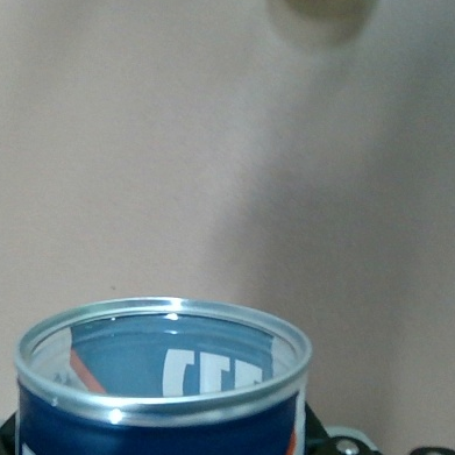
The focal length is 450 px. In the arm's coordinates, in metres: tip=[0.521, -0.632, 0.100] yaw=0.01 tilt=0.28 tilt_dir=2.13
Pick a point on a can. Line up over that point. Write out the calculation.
Can: at (162, 405)
Going straight down, the gripper lands at: (171, 409)
Error right in the image ≈ 0.017 m
Error up in the image ≈ 0.020 m
Image right, in the arm's axes = (cos(yaw), sin(yaw)) = (cos(0.01), sin(0.01)) = (1.000, 0.010)
Image up, in the arm's axes = (-sin(yaw), cos(yaw)) = (-0.010, 1.000)
Move = error right × image right + error up × image up = 0.017 × (1.000, 0.010) + 0.020 × (-0.010, 1.000) = (0.017, 0.020) m
Goal = tip + move = (0.521, -0.632) + (0.017, 0.020) = (0.538, -0.612) m
Distance to move = √(0.017² + 0.020²) = 0.026 m
Lined up already (within 0.02 m)? 0.026 ≥ 0.02, so no
